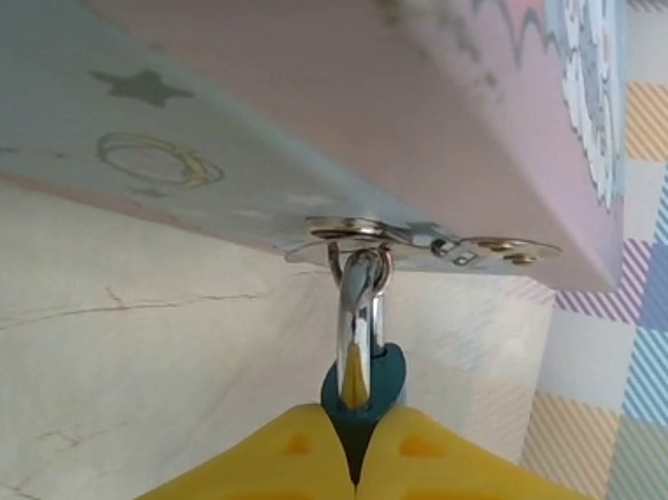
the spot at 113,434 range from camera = 6.2 in
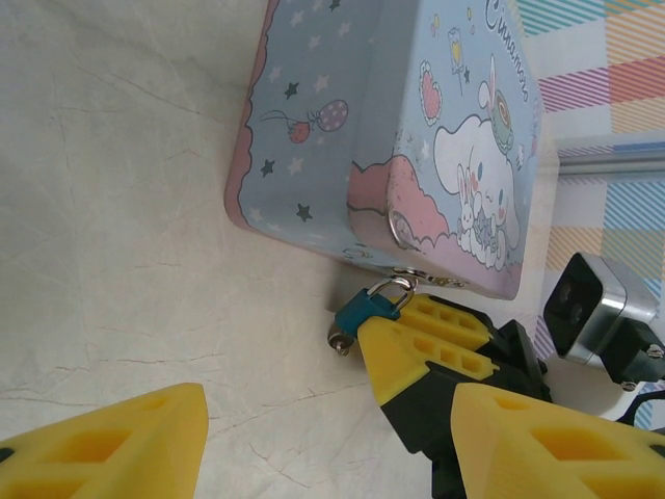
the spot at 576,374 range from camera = 7.7 in
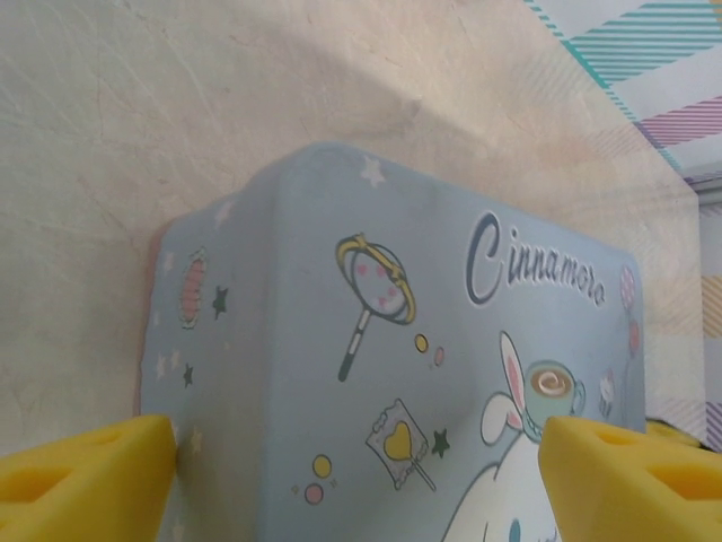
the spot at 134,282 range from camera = 4.9 in
